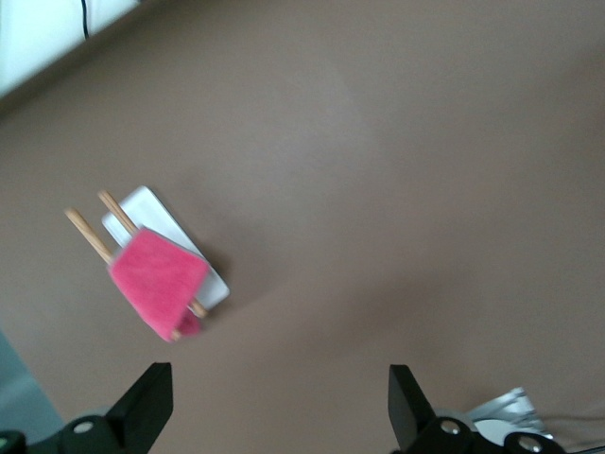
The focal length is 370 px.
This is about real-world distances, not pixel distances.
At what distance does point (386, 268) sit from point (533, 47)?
1.439ft

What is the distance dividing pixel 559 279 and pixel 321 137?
1.574 ft

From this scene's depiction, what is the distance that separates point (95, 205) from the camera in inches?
25.73

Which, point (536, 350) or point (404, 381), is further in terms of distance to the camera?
point (536, 350)

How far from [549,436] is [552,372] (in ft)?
0.385

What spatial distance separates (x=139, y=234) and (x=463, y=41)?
606 millimetres

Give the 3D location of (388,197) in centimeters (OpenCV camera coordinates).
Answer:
(14.2, -5.8, 63.1)

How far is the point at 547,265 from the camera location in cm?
63.0

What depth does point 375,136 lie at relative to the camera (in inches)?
24.52

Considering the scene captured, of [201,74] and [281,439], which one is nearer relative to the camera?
[201,74]

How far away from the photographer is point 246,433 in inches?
26.76

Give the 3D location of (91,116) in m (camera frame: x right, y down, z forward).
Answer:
(-0.377, -0.201, 0.639)

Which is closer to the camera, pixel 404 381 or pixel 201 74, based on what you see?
pixel 404 381

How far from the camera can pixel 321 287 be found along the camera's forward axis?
0.649 meters

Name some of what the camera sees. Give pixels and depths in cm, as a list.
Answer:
- rack (161,218): 64.5 cm
- towel (155,285): 53.3 cm

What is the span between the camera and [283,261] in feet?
2.127

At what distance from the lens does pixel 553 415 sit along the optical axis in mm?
653

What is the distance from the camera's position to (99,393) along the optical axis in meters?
0.684
